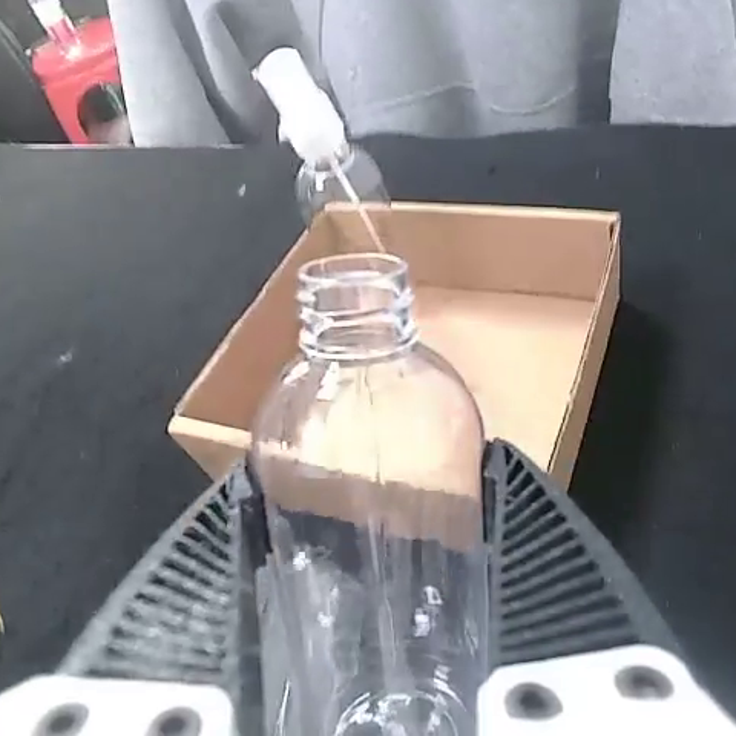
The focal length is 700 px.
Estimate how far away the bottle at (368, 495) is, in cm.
11.6
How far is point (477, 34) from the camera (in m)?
0.541
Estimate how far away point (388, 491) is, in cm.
11.1
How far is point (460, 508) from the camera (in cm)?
11.5
